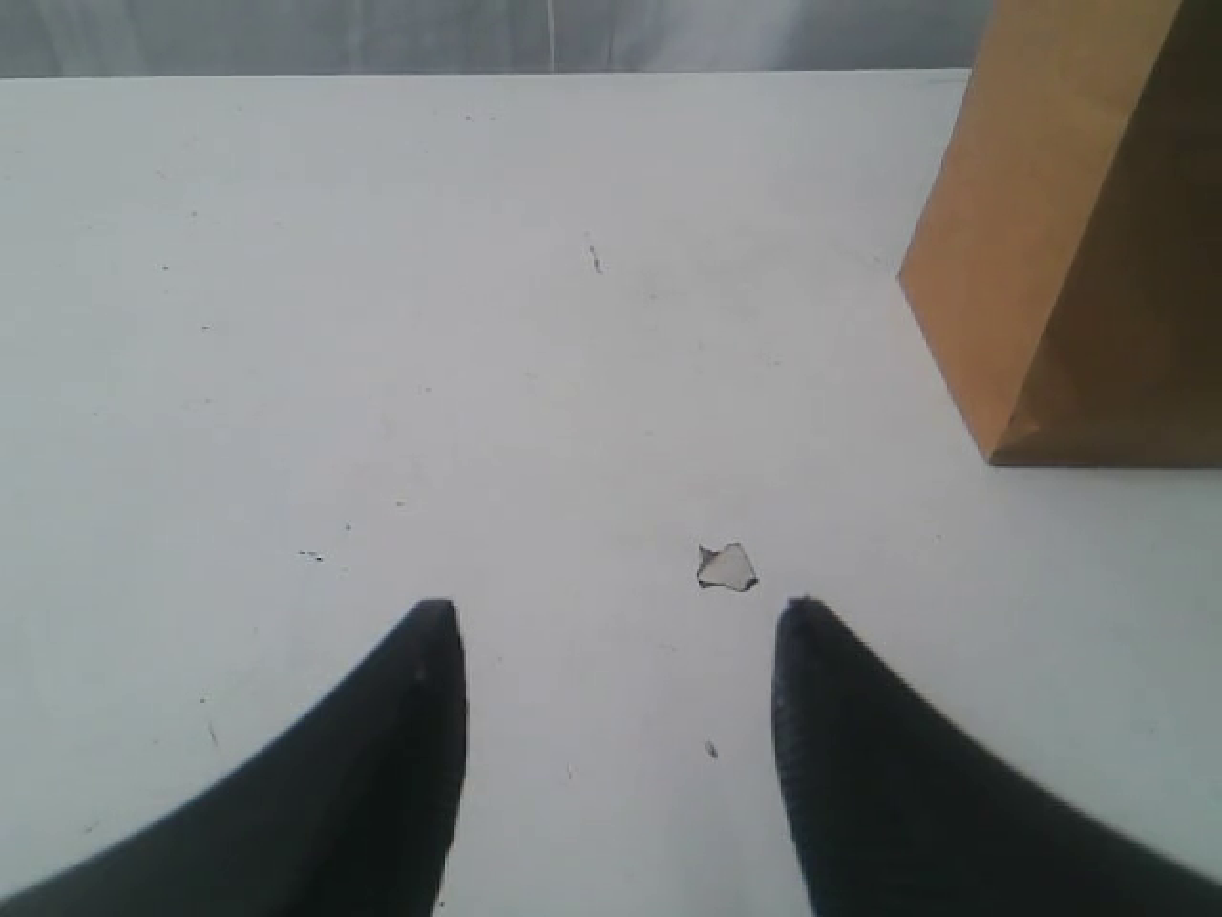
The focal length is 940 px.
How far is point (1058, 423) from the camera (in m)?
0.375
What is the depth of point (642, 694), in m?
0.296
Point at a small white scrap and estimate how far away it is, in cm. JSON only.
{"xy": [726, 564], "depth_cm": 34.1}
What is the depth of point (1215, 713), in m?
0.301
